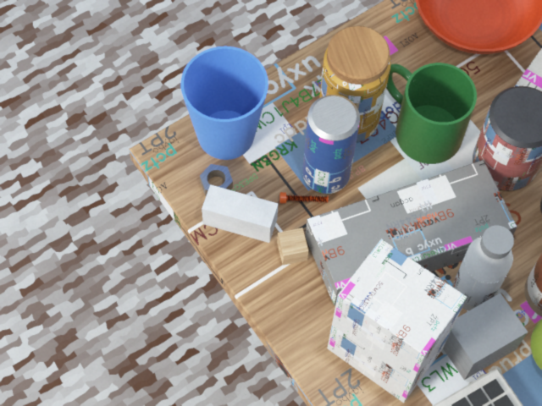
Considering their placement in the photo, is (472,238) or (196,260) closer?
(472,238)

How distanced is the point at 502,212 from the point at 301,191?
0.220m

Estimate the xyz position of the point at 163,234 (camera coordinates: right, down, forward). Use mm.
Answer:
(-187, 55, 2095)

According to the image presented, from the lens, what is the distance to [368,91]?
4.093ft

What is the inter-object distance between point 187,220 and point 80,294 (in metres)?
0.785

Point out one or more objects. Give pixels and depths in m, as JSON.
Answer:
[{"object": "can", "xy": [330, 143], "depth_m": 1.214}]

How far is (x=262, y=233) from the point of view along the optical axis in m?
1.283

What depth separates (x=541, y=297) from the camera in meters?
1.236

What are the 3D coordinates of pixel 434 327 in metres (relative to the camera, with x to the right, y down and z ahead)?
(0.148, 0.114, 1.094)

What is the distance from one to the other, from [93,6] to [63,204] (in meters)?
0.418

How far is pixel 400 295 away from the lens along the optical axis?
1.106 m

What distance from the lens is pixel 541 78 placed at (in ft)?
4.465

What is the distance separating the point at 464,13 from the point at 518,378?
447mm

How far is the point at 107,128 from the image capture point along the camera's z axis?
2182 mm

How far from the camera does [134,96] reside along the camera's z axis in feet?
7.252

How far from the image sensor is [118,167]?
2.148 meters

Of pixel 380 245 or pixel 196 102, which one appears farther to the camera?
pixel 196 102

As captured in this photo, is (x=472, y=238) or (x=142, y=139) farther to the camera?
(x=142, y=139)
